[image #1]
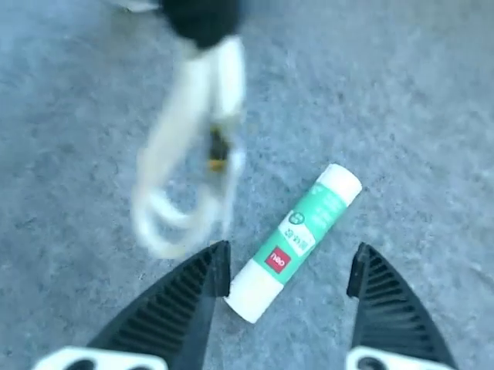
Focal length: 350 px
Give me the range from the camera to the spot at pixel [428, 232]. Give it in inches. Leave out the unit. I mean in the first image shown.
6.5
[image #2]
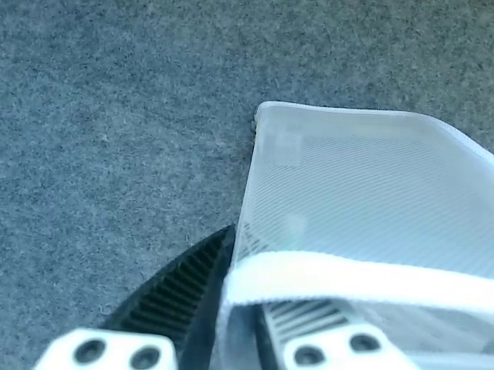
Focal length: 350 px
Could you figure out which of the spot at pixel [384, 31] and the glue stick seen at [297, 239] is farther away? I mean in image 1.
spot at pixel [384, 31]
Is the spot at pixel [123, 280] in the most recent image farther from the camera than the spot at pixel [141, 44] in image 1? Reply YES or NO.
YES
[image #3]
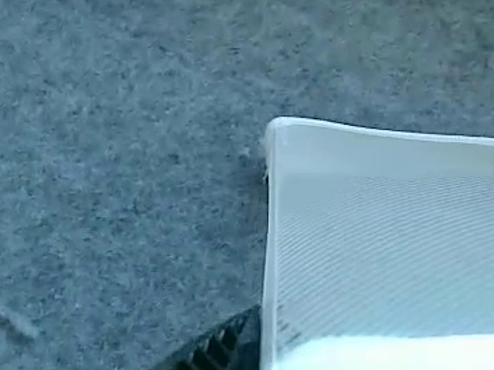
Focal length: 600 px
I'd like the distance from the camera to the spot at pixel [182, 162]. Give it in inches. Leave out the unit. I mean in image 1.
7.7
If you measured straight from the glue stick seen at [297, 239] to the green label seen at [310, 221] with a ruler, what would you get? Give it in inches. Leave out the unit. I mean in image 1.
0.4
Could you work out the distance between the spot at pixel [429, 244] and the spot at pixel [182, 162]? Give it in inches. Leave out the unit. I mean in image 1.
5.3
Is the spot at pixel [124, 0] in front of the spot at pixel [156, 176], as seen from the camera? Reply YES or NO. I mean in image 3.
NO
